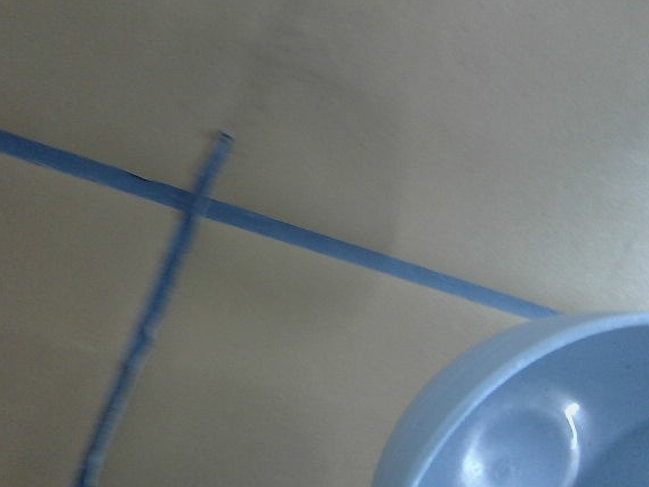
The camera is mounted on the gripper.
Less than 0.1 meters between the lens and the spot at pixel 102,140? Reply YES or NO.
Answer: NO
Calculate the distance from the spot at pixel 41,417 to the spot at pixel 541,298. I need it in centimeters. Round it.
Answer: 28
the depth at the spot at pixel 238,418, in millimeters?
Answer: 276
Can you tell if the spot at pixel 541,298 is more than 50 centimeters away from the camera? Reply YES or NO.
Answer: NO
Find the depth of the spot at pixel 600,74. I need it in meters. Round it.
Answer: 0.32
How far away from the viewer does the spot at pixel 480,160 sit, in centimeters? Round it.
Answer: 30
